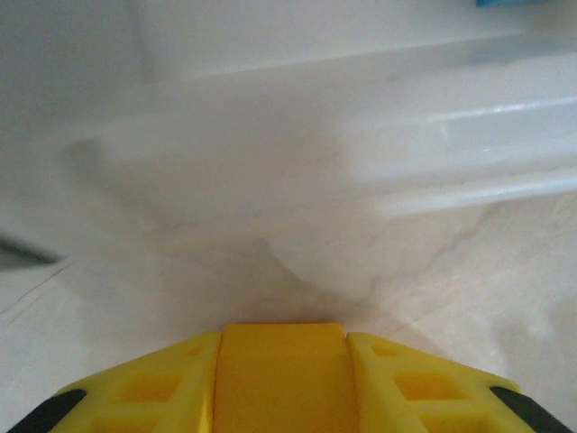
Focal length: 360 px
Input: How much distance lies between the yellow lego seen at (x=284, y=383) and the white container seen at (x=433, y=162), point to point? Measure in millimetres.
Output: 62
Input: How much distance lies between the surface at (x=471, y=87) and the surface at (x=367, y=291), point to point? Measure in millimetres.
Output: 57
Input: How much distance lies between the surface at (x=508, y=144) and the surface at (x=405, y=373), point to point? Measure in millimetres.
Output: 61
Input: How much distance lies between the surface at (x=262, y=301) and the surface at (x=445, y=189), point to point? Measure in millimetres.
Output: 56
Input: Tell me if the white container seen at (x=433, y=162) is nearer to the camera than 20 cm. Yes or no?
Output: yes
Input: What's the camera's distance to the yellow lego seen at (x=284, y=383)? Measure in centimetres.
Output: 7.6
